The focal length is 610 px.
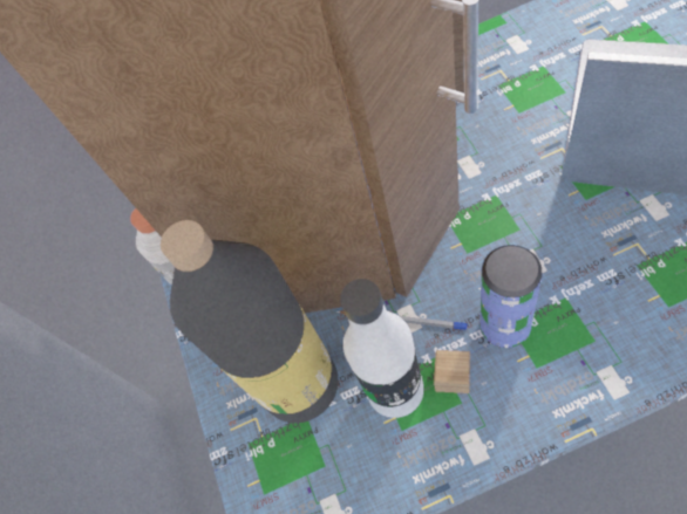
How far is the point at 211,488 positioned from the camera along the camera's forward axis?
4.525ft

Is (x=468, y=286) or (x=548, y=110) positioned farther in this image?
(x=548, y=110)

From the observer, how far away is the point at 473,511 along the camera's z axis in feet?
4.12

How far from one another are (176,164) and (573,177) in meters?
0.47

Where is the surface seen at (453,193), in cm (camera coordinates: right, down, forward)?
(12.3, -7.1, 68.8)

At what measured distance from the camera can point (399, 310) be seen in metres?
0.69

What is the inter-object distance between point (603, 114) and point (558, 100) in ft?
0.66

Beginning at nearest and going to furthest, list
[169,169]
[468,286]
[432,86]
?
[169,169] < [432,86] < [468,286]

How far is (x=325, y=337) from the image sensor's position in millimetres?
691

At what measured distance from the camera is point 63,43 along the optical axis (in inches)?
14.28

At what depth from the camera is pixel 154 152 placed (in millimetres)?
451

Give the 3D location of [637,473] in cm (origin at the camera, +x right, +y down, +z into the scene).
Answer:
(59.7, 44.1, 123.4)

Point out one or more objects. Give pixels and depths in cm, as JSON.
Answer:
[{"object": "can", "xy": [509, 294], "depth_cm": 53.5}, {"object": "block", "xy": [451, 371], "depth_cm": 61.0}, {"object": "bottle", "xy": [380, 351], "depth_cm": 49.5}]

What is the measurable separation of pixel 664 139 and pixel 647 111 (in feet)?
0.16

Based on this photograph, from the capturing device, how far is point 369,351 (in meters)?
0.49

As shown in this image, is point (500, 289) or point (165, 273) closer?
point (500, 289)

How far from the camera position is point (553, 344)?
639 mm

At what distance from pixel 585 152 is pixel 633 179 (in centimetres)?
7.3
